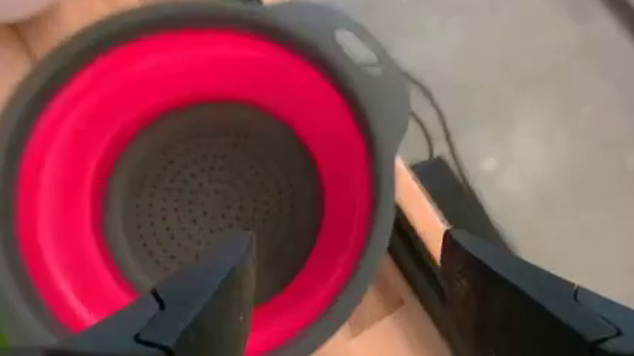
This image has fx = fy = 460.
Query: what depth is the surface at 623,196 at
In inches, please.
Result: 45 inches from the camera.
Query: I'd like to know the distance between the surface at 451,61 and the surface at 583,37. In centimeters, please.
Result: Straight line: 38 centimeters.
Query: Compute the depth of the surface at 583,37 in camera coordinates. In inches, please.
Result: Depth: 49 inches.
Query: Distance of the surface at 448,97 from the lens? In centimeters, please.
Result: It's 119 centimeters away.
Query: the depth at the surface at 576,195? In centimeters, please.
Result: Maybe 114 centimeters.
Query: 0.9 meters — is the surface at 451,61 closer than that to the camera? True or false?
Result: false
